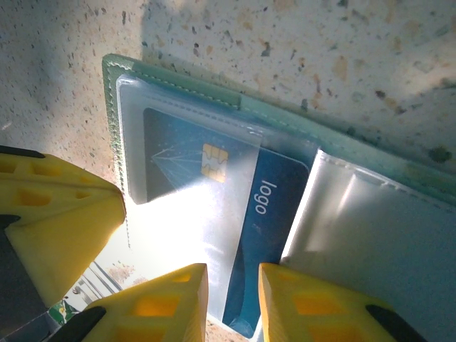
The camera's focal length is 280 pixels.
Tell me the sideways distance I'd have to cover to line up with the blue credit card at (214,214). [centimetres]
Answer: 0.6 centimeters left.
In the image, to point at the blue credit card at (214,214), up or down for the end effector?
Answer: Up.
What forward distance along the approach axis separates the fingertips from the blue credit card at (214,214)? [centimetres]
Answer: 1.0 centimeters.
